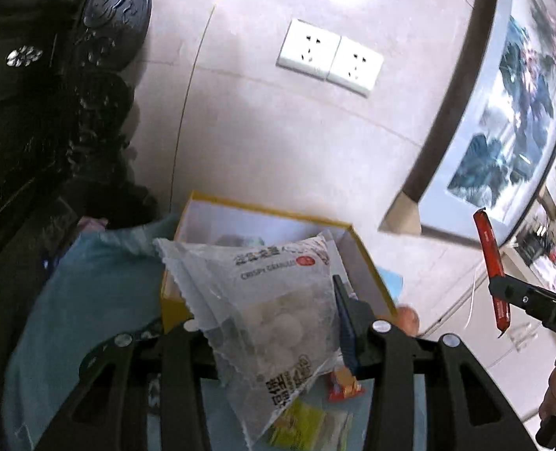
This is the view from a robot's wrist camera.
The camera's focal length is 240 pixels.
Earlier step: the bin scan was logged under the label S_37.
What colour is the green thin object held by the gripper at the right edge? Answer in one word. Red
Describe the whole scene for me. A black two-fingered gripper holds a crinkled, shiny plastic package in front of an open box on a table. Behind the box is a pale wall with white power sockets, and a mirror-like panel stands on the right. Another black gripper at the right edge holds a thin red object.
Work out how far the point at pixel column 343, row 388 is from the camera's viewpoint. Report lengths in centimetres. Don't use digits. Twenty-eight centimetres.
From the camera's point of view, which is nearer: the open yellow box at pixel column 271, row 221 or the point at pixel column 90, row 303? The point at pixel column 90, row 303.
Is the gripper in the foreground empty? No, it's holding a package.
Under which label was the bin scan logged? The bin scan was logged under the label S_37.
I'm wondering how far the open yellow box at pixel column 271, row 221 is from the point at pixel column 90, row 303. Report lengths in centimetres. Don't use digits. Thirty-five centimetres.
